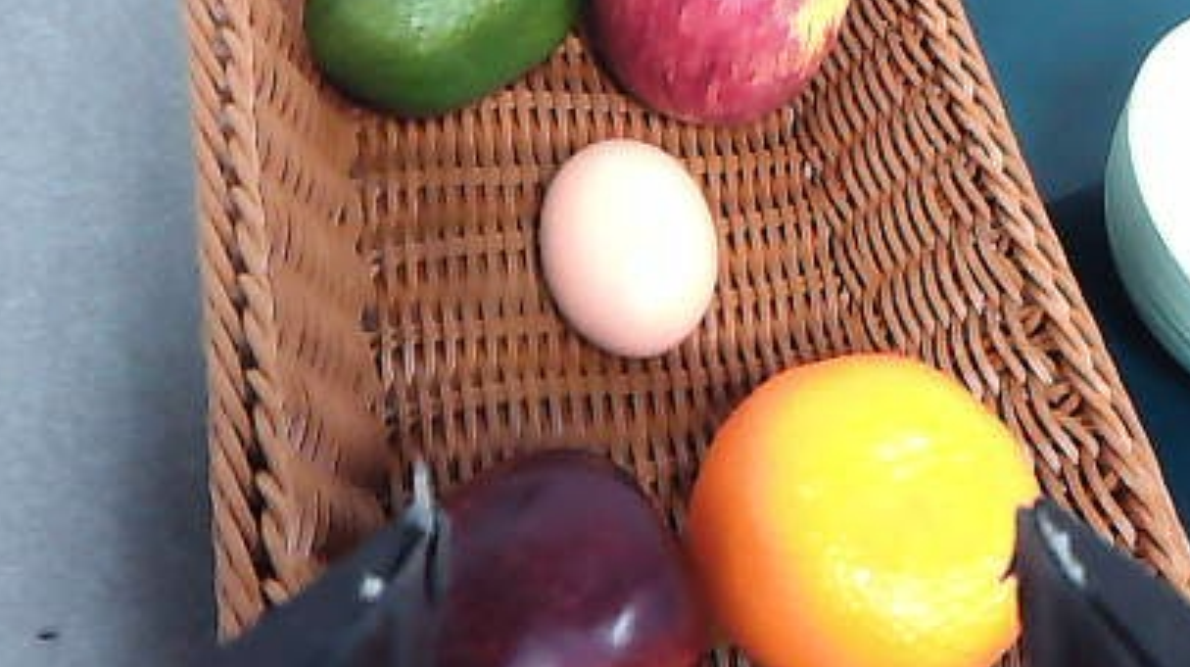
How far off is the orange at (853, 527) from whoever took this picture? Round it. About 27 centimetres from the camera.
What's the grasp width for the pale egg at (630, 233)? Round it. The pale egg at (630, 233): about 4 centimetres.
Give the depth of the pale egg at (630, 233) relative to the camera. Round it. Estimated at 32 centimetres.
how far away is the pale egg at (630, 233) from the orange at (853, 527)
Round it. Around 9 centimetres, point to point.
